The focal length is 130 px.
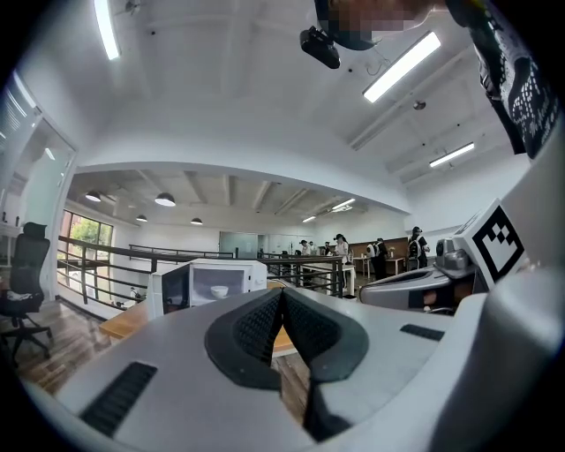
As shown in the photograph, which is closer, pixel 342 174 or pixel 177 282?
pixel 177 282

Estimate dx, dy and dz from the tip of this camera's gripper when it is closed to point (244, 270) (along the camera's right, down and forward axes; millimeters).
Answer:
(-211, 198, 581)

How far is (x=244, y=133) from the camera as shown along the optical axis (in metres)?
1.75

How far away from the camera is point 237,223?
518.5 centimetres

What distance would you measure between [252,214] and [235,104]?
3.96m

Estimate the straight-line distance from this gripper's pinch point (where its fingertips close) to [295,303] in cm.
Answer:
2.2

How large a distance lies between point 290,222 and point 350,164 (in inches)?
130.82

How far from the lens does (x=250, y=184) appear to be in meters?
4.44

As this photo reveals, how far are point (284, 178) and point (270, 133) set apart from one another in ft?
2.72

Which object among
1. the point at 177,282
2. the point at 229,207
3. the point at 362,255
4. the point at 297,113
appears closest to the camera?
the point at 177,282

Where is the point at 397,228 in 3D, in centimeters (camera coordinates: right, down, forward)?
(385.1, 11.7, 358.5)

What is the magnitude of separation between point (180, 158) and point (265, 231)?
415.4 cm

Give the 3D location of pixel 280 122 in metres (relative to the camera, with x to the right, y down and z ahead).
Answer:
(-0.018, -1.801, 1.998)

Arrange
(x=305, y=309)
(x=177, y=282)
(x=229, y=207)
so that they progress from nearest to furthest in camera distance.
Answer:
(x=305, y=309) → (x=177, y=282) → (x=229, y=207)

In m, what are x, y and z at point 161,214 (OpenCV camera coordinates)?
(-4.765, -0.390, 4.268)

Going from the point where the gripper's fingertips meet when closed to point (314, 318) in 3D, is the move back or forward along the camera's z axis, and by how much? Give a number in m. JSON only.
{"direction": "back", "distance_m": 0.041}

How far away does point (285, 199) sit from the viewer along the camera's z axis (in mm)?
5044

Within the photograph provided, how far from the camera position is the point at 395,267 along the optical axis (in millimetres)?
3318

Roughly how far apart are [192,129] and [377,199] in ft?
12.08

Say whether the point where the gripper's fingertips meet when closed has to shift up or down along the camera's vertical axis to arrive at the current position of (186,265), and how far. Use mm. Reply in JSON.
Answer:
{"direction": "down", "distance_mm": 140}

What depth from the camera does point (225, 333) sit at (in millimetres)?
49

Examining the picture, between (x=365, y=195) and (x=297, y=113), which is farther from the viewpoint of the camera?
(x=365, y=195)

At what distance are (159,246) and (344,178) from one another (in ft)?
21.02

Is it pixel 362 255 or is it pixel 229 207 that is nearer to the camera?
pixel 362 255

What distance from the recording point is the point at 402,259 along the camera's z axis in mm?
3206

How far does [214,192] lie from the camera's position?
4.66 metres

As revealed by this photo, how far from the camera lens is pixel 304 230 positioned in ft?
17.23
